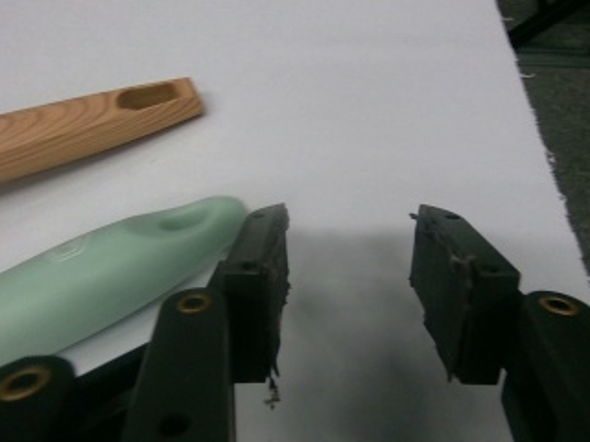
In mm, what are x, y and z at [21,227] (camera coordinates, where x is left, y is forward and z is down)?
(95, 142, 2)

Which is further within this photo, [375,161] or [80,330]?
[375,161]

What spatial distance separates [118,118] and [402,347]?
4.95 inches

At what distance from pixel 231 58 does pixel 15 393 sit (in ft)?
0.535

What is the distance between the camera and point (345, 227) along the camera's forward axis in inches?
5.36

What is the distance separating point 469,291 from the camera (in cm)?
7.0

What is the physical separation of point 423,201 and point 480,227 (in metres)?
0.021

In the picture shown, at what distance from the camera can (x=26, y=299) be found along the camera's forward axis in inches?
4.43

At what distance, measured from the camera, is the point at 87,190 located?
148mm

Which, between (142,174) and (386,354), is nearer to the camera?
(386,354)

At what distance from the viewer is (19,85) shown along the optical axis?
0.596 feet

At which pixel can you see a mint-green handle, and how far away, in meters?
(69, 286), 0.113 meters

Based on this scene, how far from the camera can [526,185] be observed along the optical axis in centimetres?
14.3

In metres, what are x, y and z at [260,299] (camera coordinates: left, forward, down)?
(0.006, 0.073, 0.014)

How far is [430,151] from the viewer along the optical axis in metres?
0.152

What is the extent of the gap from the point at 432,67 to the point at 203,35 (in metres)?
0.110

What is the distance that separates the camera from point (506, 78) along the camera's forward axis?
17.3cm

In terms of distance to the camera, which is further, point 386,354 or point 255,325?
point 386,354
